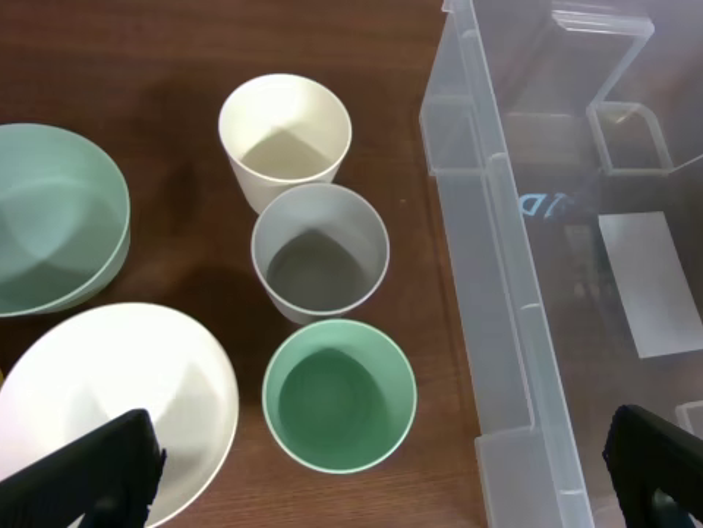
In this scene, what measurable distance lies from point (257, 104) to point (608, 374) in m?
0.325

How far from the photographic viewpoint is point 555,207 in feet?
1.306

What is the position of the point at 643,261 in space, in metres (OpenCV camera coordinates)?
(0.254, -0.002, 0.392)

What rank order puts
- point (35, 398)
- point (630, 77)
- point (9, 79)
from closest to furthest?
point (35, 398) < point (9, 79) < point (630, 77)

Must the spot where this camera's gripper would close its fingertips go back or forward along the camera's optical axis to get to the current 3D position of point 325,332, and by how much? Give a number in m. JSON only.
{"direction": "forward", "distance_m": 0.174}

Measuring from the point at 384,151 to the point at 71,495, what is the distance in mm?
351

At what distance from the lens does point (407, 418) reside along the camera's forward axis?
0.799ft

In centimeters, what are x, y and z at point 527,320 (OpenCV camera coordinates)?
(8.4, 2.7, 21.9)

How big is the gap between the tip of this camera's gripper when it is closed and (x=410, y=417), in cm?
15.4

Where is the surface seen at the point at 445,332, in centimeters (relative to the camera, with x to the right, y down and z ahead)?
(7.1, 5.1, 34.9)

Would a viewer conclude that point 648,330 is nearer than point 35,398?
No

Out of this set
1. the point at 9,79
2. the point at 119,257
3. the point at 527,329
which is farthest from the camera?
the point at 9,79

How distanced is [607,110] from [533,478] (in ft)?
1.187

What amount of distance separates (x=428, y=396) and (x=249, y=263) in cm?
15.8

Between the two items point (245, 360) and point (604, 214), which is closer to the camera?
point (245, 360)

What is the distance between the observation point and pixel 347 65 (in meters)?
0.418

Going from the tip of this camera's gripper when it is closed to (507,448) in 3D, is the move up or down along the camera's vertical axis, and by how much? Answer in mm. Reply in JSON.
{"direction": "down", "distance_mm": 73}

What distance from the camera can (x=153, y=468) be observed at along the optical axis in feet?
0.320

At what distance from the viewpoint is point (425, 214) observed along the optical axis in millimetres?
380

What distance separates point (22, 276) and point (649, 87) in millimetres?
520

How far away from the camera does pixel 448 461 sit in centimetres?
31.9

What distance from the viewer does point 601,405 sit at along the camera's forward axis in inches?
13.62

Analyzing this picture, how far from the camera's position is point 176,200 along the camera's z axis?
354 millimetres

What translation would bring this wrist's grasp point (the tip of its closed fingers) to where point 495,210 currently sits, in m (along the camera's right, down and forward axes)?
(0.069, -0.062, 0.150)

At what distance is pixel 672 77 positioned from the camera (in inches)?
15.77

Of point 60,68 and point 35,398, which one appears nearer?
point 35,398

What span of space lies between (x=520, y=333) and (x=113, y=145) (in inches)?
12.32
